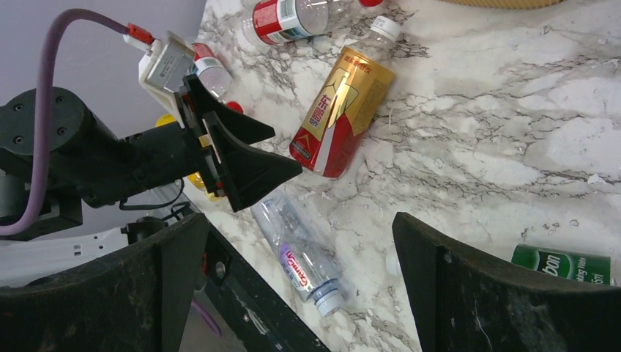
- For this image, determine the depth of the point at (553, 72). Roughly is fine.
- 27 centimeters
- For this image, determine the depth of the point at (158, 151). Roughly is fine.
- 29 centimeters
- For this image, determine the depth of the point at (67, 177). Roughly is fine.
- 25 centimeters
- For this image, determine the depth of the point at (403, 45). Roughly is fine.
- 36 centimeters
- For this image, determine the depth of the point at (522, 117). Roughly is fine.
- 28 centimeters
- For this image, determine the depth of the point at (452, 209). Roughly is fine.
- 32 centimeters
